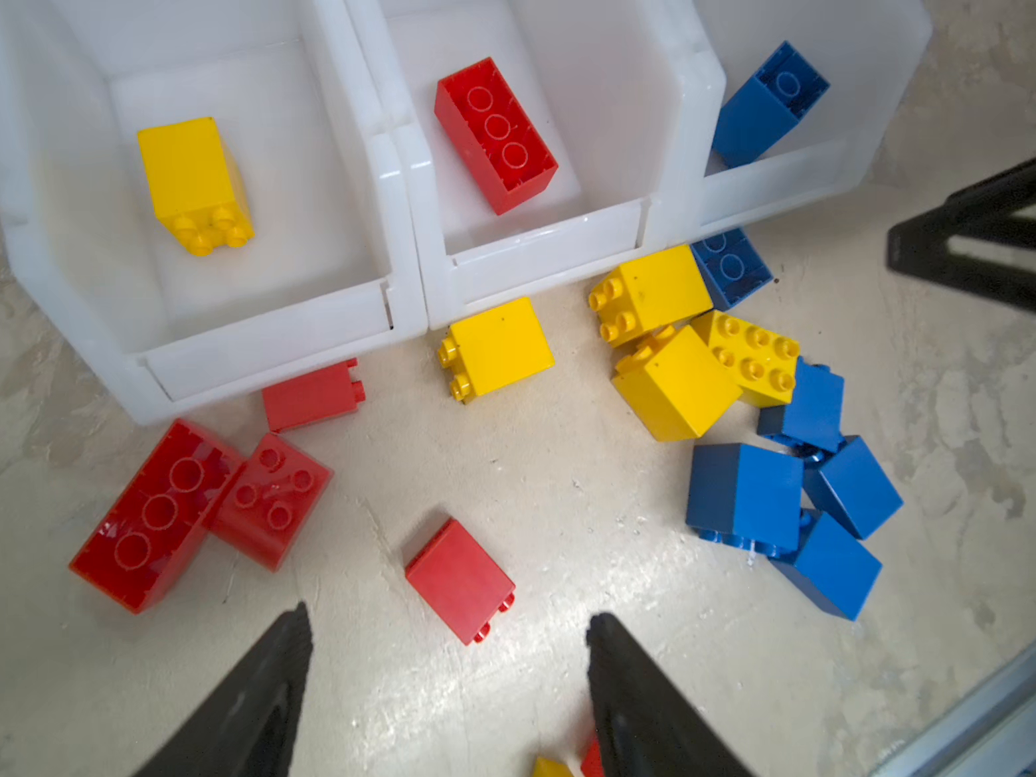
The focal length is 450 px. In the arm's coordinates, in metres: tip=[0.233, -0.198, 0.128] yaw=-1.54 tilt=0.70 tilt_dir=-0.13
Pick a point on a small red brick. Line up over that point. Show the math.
Small red brick: at (455, 575)
Where the gripper would land: (427, 569)
Error right in the picture ≈ 0.012 m
Error up in the picture ≈ -0.002 m
Picture right, in the arm's axes = (cos(yaw), sin(yaw)) = (cos(-1.54), sin(-1.54)) = (0.031, -1.000)
Picture up, in the arm's axes = (-sin(yaw), cos(yaw)) = (1.000, 0.031)
Move = error right · picture right + error up · picture up = 0.012 · (0.031, -1.000) + (-0.002) · (1.000, 0.031) = (-0.002, -0.012) m
Target = tip + move = (0.233, -0.198) + (-0.002, -0.012) = (0.231, -0.210) m
Distance to move = √((-0.002)² + (-0.012)²) = 0.012 m
Lined up before the move (within 0.02 m)? 0.012 < 0.02, so yes
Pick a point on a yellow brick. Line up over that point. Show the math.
Yellow brick: at (194, 183)
Where the gripper would land: (427, 569)
Error right in the picture ≈ -0.099 m
Error up in the picture ≈ 0.146 m
Picture right, in the arm's axes = (cos(yaw), sin(yaw)) = (cos(-1.54), sin(-1.54)) = (0.031, -1.000)
Picture up, in the arm's axes = (-sin(yaw), cos(yaw)) = (1.000, 0.031)
Move = error right · picture right + error up · picture up = -0.099 · (0.031, -1.000) + 0.146 · (1.000, 0.031) = (0.143, 0.104) m
Target = tip + move = (0.233, -0.198) + (0.143, 0.104) = (0.376, -0.094) m
Distance to move = √(0.143² + 0.104²) = 0.177 m
Lined up before the move (within 0.02 m)? 0.177 ≥ 0.02, so no
